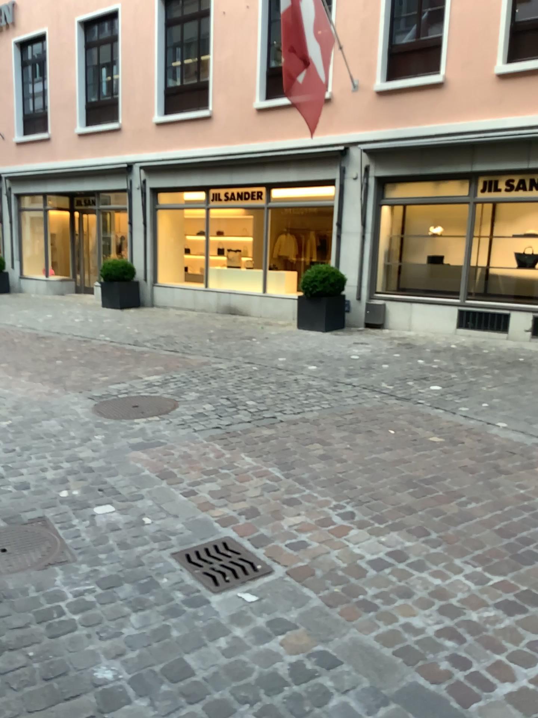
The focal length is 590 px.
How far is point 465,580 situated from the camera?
8.07ft

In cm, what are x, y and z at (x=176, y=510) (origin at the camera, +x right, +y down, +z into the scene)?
(-48, 84, 313)

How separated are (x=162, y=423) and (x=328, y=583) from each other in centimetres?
251

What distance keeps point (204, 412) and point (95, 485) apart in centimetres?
165

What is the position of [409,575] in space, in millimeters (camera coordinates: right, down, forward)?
(593, 940, 2498)

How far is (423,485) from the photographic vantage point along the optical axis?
346 cm

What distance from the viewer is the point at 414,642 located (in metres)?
2.06

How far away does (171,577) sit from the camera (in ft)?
8.09

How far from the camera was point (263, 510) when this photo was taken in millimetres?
3143

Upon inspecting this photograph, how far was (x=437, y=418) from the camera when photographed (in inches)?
193

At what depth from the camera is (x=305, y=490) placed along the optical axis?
11.1 feet

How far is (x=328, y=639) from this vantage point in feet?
6.82

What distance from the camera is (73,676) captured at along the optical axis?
73.5 inches

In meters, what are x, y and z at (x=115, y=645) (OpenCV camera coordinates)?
(-0.52, 1.00, 2.02)

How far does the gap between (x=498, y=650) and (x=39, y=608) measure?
5.42ft

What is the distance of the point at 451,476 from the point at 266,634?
188 cm
